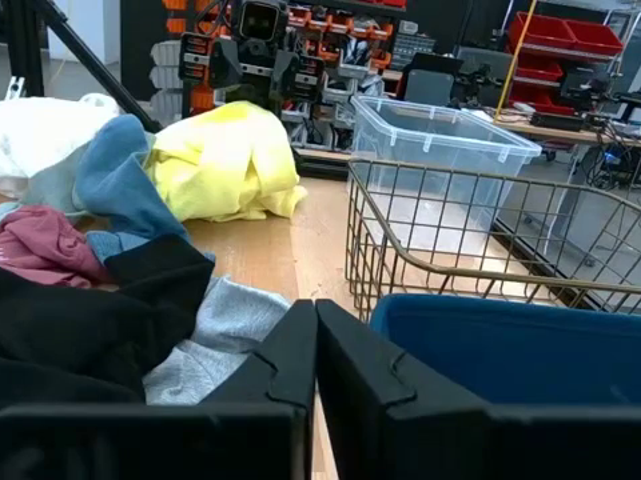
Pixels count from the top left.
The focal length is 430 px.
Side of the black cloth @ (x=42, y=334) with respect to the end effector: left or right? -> I'd say left.
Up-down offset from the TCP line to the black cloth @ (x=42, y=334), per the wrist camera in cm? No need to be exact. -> 8 centimetres down relative to the gripper axis.
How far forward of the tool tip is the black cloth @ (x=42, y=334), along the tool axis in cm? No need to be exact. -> 12 centimetres.
